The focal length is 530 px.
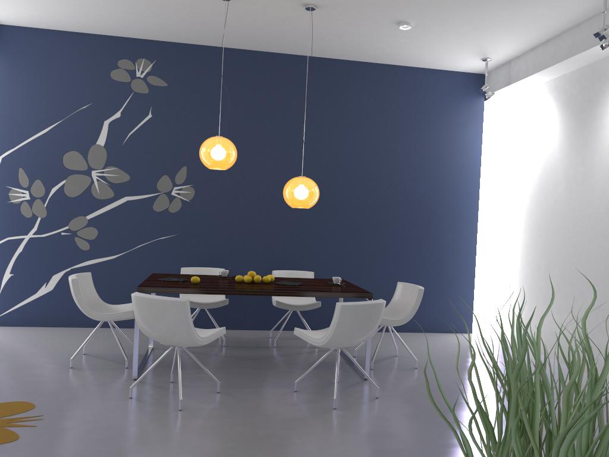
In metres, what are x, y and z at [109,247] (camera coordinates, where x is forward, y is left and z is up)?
(6.34, 2.35, -0.23)

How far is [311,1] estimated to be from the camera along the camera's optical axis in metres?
5.04

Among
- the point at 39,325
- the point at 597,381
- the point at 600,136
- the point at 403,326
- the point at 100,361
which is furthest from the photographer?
the point at 403,326

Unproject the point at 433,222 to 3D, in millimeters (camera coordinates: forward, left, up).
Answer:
(7015, -1720, 75)

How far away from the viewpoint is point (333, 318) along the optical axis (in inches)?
157

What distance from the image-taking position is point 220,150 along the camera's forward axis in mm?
4860

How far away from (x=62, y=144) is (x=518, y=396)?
21.7 feet

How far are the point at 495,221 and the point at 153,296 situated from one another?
5092 millimetres

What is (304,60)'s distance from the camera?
6.68 meters

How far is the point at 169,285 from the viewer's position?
4.60 metres

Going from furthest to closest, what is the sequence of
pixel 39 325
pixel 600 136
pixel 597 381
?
pixel 39 325, pixel 600 136, pixel 597 381

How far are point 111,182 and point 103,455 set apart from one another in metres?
3.97

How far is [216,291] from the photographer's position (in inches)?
177

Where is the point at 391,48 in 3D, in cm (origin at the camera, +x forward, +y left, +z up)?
(626, -103, 213)

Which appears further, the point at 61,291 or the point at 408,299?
the point at 61,291

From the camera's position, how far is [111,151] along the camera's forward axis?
632 centimetres

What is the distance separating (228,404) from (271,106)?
154 inches

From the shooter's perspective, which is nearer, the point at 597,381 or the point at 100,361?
the point at 597,381

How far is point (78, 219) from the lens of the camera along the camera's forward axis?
627cm

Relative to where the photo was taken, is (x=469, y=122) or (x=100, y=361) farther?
(x=469, y=122)

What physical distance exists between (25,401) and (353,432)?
92.5 inches

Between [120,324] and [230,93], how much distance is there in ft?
10.2

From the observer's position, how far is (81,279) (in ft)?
16.3
